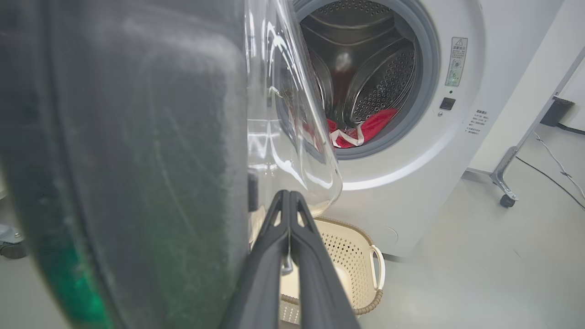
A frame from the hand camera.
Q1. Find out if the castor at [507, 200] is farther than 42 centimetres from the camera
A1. yes

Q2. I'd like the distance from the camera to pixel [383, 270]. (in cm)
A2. roughly 44.8 centimetres

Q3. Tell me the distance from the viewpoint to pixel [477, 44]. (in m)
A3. roughly 0.344 metres

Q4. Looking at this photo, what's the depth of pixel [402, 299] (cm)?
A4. roughly 57.0 centimetres

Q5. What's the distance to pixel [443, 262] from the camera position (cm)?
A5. roughly 68.5 centimetres

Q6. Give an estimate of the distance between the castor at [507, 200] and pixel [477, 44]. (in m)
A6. roughly 0.987 metres

